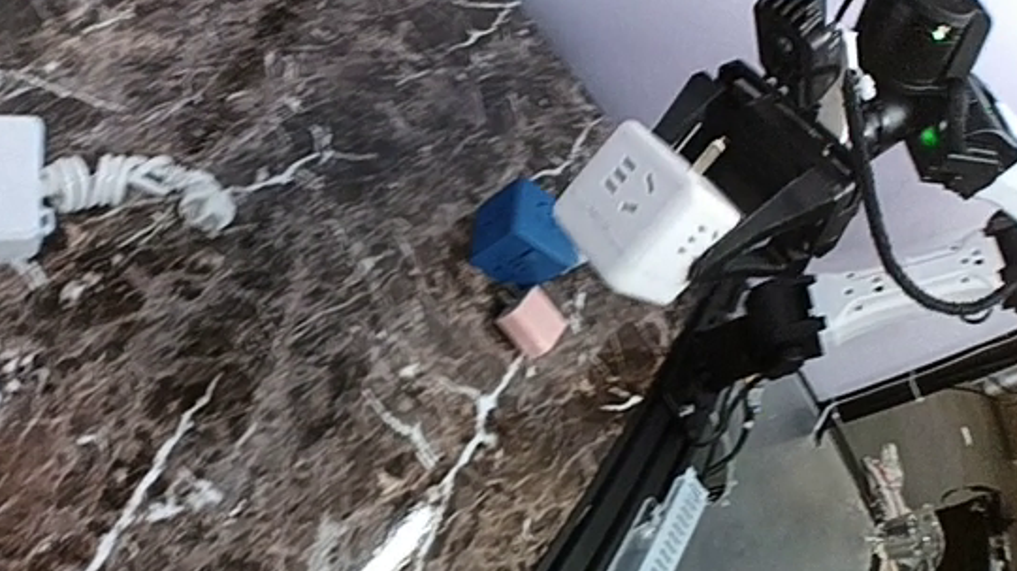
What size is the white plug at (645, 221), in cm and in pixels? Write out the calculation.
Actual span ≈ 6.3 cm
Edges: (582, 168), (693, 262)
Apparent span = √((693 - 582)² + (262 - 168)²) = 145 px
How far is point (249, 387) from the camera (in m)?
0.36
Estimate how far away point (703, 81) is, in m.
0.31
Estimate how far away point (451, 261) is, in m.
0.50
